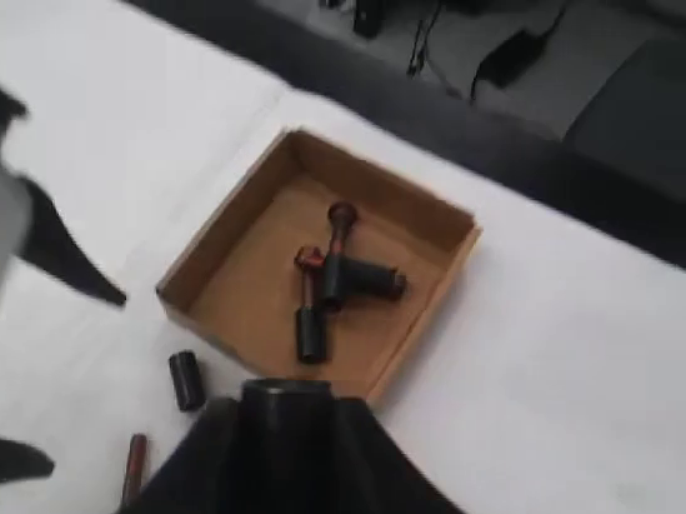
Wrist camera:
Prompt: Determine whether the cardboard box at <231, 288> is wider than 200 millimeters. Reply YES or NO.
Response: NO

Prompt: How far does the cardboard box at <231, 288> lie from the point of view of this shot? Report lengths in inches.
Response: Looks like 16.7 inches.

